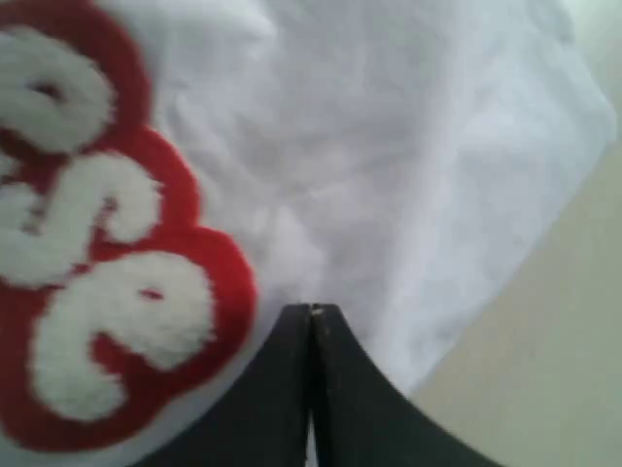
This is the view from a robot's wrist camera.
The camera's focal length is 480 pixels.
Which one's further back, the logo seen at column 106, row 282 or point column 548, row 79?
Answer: point column 548, row 79
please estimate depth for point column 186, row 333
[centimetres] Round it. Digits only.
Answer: 14
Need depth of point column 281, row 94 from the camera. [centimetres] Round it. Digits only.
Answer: 15
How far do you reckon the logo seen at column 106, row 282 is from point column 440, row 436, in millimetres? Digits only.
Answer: 98
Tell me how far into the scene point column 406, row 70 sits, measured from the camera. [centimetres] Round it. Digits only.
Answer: 17
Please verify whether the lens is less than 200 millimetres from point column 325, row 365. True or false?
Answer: true
